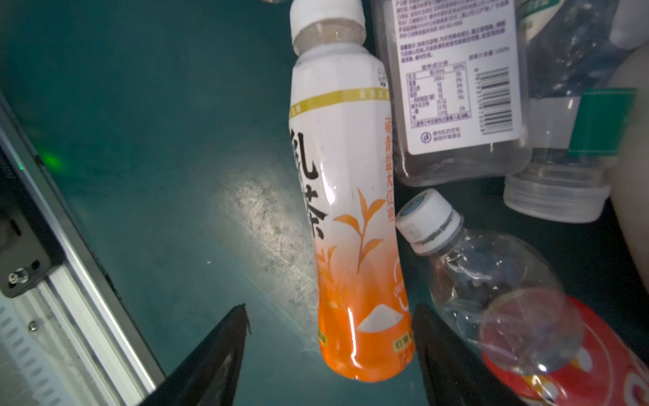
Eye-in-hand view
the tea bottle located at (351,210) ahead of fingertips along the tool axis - 3 cm
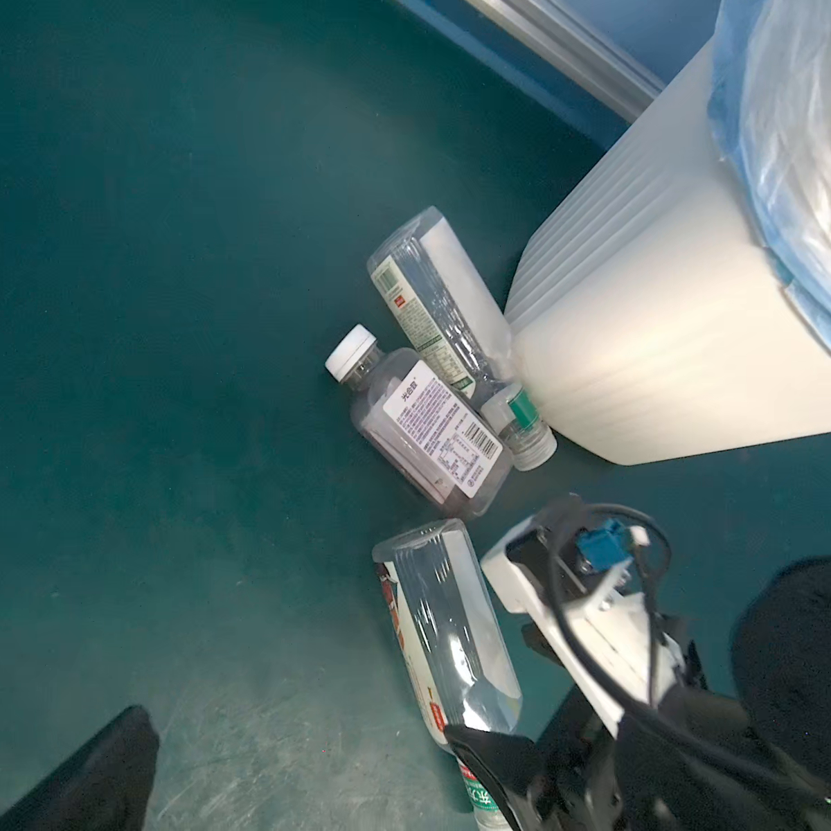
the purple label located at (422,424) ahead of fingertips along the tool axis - 25 cm
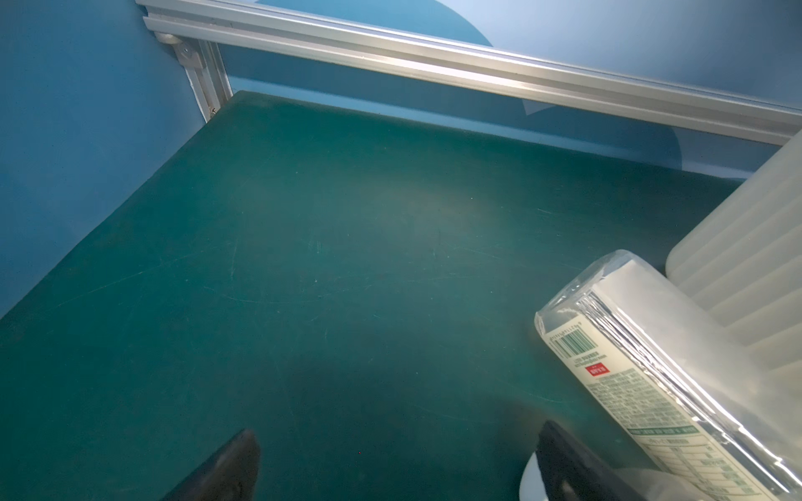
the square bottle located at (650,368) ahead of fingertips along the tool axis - 4 cm
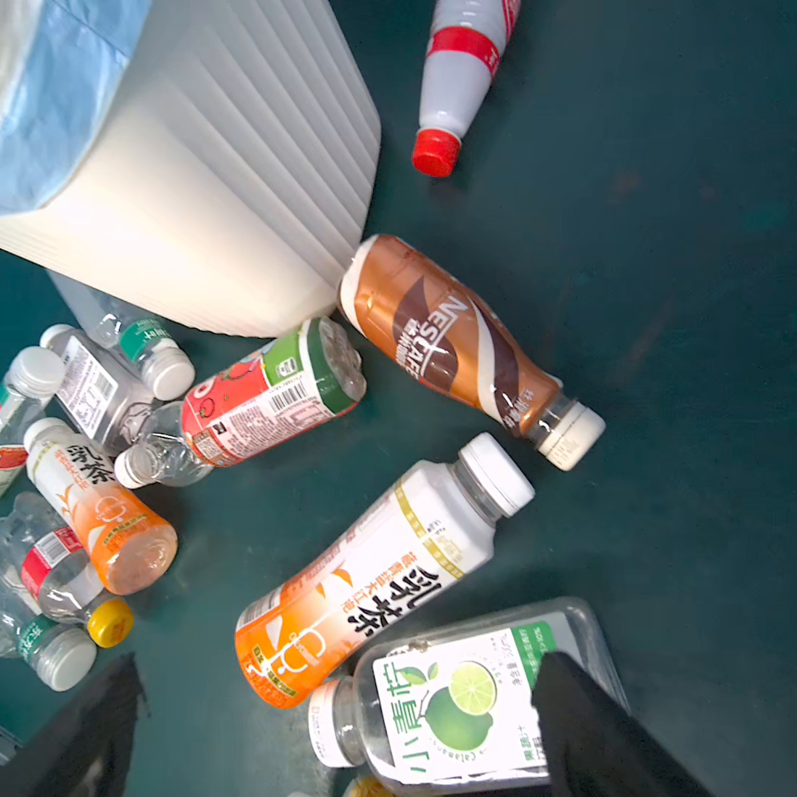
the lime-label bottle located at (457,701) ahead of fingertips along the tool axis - 9 cm
